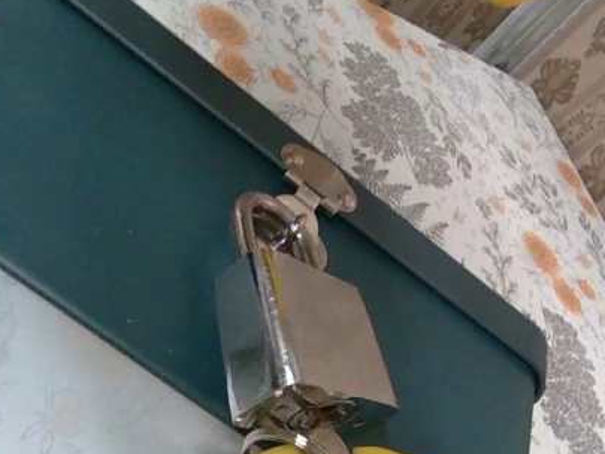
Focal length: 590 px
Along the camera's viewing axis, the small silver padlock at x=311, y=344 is 3.5 inches out.
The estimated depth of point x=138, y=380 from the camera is 4.0 inches.
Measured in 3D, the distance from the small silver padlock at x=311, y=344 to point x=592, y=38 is 28.1 inches.
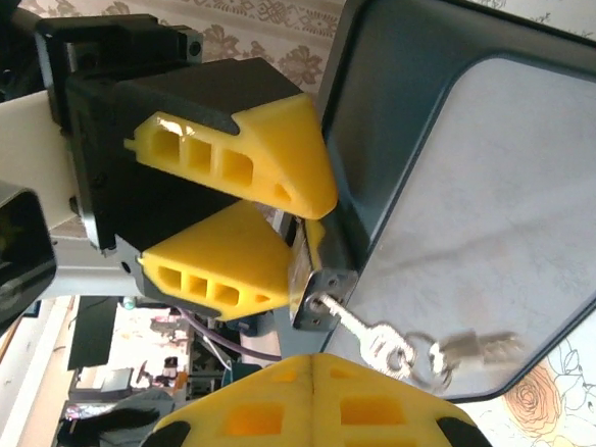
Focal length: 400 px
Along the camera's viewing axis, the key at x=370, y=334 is 4.8 inches out.
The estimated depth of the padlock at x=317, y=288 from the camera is 4.8 inches.
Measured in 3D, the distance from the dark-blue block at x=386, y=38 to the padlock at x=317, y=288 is 3.1 inches.
